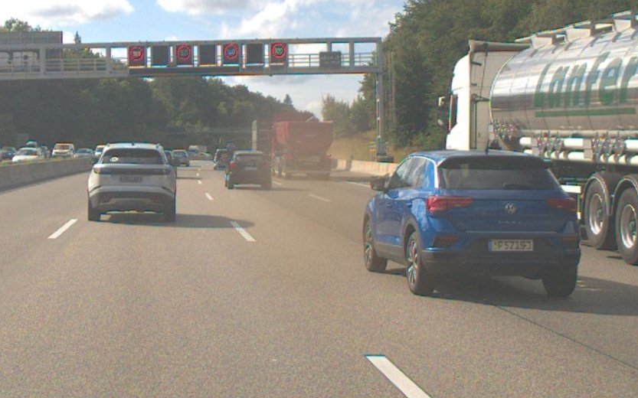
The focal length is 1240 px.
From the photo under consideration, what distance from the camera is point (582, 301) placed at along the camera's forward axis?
44.3 feet

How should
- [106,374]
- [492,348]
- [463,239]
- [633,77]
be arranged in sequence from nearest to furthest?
[106,374], [492,348], [463,239], [633,77]

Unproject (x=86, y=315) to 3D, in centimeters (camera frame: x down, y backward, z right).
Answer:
(103, -1134, -214)

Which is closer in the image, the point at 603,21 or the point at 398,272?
the point at 398,272

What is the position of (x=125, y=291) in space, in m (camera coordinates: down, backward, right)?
(0.97, -13.44, -2.11)

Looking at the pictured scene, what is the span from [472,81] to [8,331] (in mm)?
18538

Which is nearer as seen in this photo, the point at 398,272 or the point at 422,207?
the point at 422,207

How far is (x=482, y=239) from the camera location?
1207 cm

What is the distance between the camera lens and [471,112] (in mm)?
27473

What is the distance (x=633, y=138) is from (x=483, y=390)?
1116 centimetres

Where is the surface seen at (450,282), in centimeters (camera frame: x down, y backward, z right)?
(78, -1253, 129)

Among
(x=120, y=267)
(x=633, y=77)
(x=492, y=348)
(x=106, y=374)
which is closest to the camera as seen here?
(x=106, y=374)

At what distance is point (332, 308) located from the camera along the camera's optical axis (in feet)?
40.7

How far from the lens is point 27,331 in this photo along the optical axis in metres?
10.4

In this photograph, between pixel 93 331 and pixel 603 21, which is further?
pixel 603 21

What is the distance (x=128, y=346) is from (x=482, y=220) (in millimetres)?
4016

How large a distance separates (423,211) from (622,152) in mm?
6319

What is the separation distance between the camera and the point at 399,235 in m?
14.8

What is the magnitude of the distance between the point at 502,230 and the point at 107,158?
13922 mm

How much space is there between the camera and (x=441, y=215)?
12.5 metres

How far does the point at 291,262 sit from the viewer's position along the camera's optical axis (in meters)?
17.3

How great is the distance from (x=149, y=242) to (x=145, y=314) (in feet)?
29.8

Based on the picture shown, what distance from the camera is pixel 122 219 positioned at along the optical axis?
27.1 meters
